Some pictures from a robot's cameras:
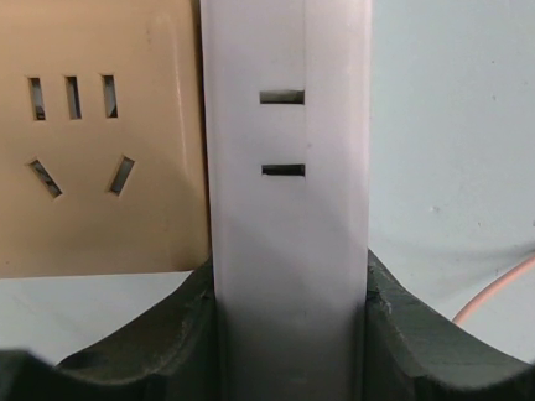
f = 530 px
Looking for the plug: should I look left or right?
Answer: left
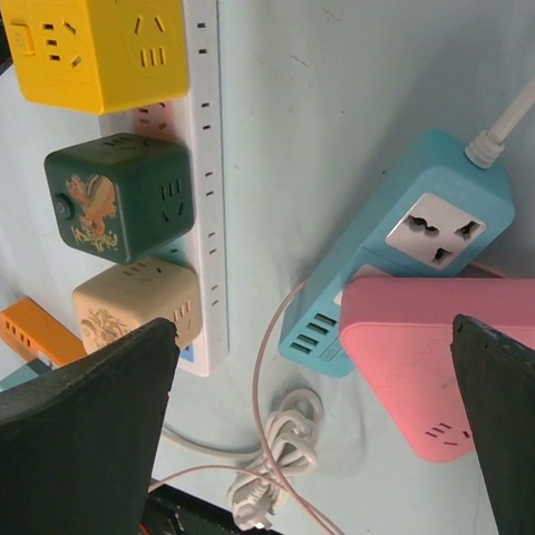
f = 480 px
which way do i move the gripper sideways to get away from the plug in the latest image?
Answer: right
